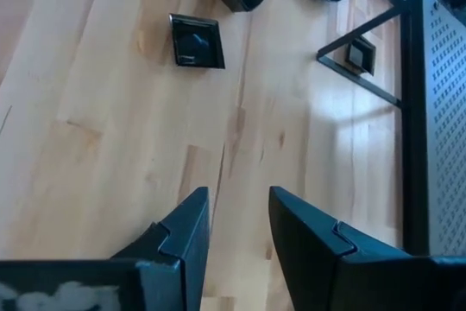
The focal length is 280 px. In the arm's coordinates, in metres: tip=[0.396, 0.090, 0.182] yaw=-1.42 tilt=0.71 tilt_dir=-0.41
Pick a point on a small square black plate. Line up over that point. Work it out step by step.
Small square black plate: pixel (196, 31)
Where the gripper would land: (149, 211)
Offset right in the picture ≈ 0.039 m
Offset up in the picture ≈ 0.206 m
Picture right, in the arm's axes = (cos(yaw), sin(yaw)) = (cos(-1.42), sin(-1.42)) = (0.150, -0.989)
Picture up, in the arm's axes = (-sin(yaw), cos(yaw)) = (0.989, 0.150)
Move = offset right * picture right + offset up * picture up = 0.039 * (0.150, -0.989) + 0.206 * (0.989, 0.150) = (0.210, -0.008) m
Target = tip + move = (0.396, 0.090) + (0.210, -0.008) = (0.606, 0.082) m
Length of the move = sqrt(0.210^2 + (-0.008)^2) = 0.210 m
Lined up before the move (within 0.02 m)? 0.210 >= 0.02, so no
